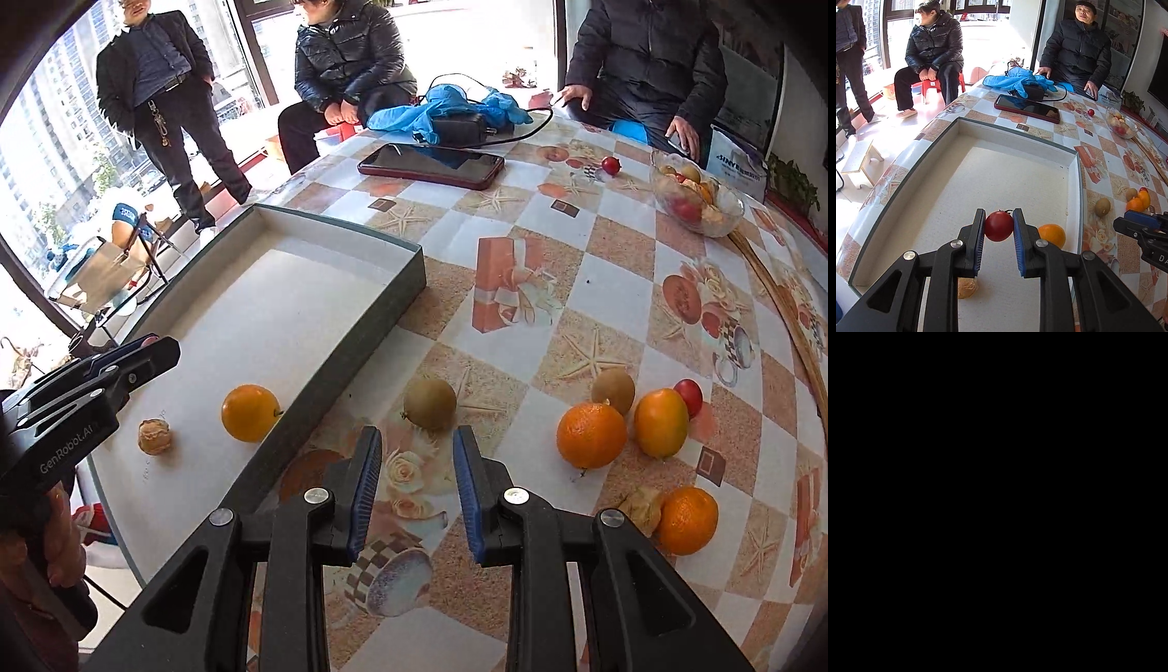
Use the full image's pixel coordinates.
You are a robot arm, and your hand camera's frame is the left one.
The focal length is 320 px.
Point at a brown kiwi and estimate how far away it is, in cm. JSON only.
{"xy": [430, 404], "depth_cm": 15.7}
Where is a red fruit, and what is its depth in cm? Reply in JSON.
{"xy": [690, 395], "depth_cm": 13.5}
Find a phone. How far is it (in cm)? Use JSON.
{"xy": [431, 165], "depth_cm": 30.3}
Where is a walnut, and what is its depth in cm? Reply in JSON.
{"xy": [642, 509], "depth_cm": 10.7}
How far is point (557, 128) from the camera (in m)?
0.362
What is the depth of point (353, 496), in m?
0.078
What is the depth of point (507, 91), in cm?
80.3
